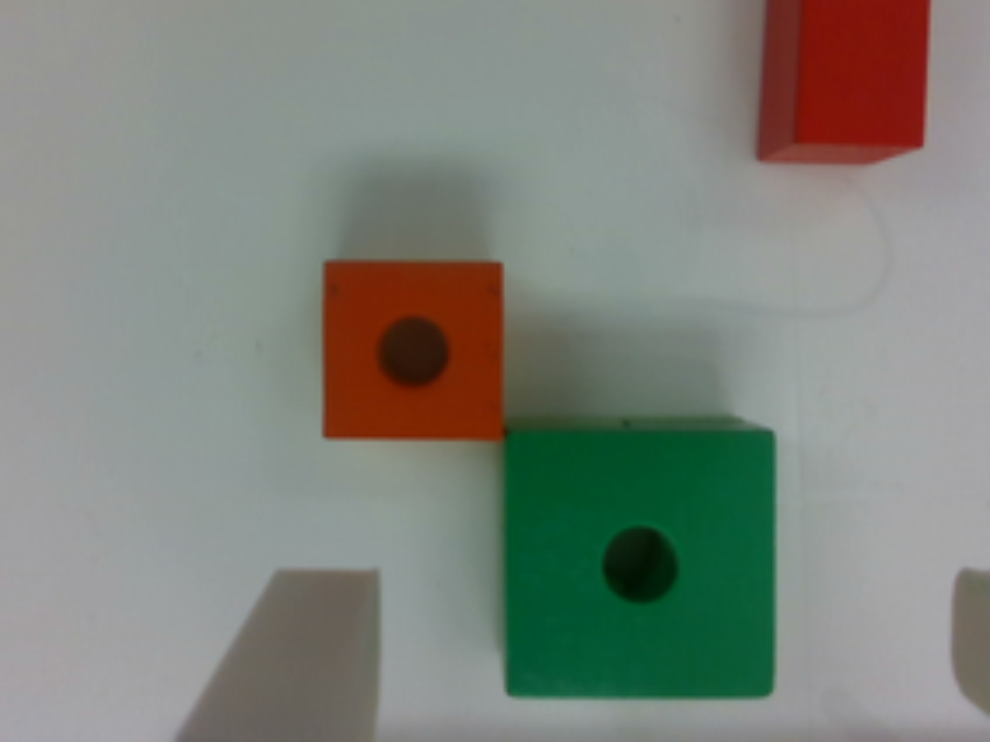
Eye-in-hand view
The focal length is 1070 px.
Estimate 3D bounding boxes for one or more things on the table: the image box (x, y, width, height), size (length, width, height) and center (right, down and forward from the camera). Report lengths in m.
1. green block: [504, 420, 273, 280]; [0.058, 0.056, 0.033]; [0.030, 0.039, 0.248] m

